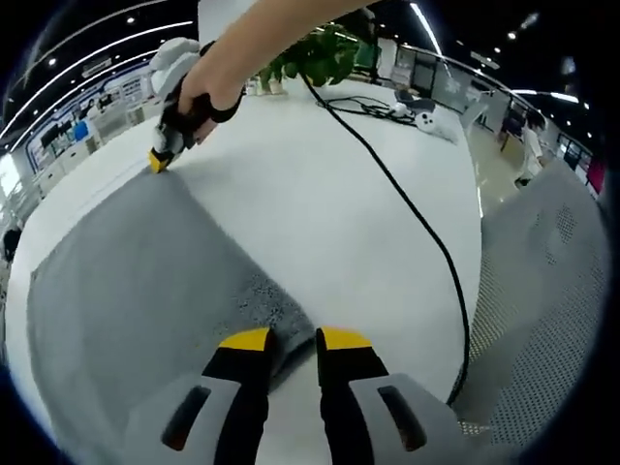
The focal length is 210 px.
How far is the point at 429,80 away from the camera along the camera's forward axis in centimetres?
364.7

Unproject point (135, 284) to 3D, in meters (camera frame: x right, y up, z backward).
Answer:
(-0.155, -0.045, -0.138)

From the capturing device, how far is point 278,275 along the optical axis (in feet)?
0.51

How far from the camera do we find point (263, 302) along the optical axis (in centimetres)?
13.8

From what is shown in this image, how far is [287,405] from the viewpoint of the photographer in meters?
0.09

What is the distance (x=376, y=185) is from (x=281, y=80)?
2.096 feet

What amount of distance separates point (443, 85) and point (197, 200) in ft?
21.91

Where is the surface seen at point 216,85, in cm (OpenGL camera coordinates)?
(-7.6, 13.1, -13.2)

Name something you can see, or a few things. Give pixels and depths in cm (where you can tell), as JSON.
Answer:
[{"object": "white table", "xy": [320, 194], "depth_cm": 22.2}, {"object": "black cable", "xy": [413, 210]}, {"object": "towel", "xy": [136, 291], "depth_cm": 13.4}]

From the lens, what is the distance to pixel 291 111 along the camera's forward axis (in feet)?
1.50

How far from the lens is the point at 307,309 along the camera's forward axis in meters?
0.14

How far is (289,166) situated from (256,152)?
7.0cm

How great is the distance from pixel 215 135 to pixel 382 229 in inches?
14.27

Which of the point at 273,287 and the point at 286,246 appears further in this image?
the point at 286,246

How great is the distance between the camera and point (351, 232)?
18.5 centimetres

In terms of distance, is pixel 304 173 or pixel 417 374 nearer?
pixel 417 374

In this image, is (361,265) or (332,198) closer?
(361,265)

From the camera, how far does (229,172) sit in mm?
252
